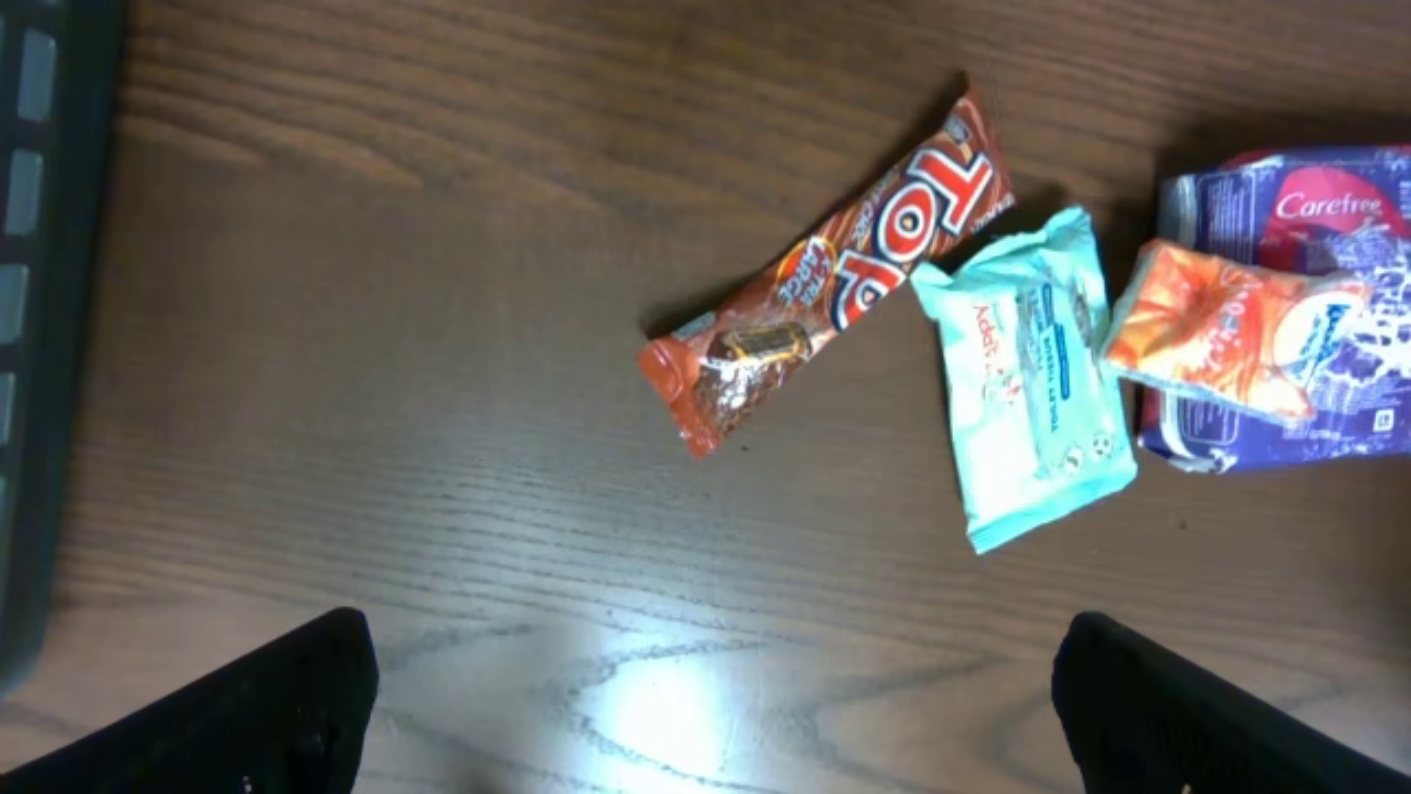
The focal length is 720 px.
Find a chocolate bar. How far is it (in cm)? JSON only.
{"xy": [827, 265], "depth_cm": 29.1}
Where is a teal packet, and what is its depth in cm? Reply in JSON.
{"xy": [1032, 376], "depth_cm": 28.5}
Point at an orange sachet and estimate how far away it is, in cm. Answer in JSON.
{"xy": [1213, 331], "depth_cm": 25.4}
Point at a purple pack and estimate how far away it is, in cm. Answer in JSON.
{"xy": [1268, 437], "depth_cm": 27.9}
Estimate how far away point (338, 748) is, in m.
0.088
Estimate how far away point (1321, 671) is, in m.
0.360
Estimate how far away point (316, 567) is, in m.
0.302
